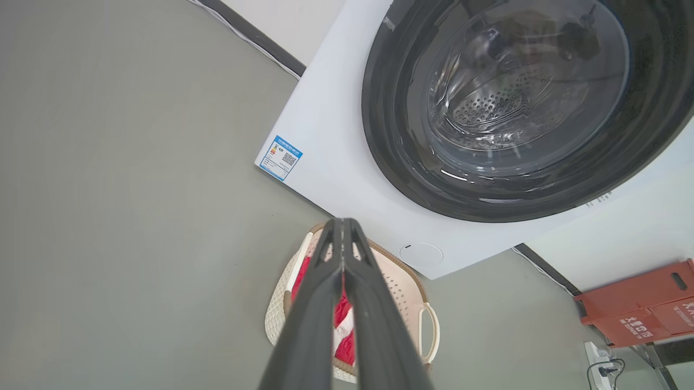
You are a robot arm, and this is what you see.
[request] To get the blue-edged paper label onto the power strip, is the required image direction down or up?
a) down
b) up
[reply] a) down
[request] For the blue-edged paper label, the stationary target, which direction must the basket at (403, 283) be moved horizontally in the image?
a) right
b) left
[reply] b) left
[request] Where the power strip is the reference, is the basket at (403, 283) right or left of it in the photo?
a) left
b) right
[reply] a) left
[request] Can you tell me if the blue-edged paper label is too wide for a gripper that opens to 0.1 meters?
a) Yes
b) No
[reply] b) No
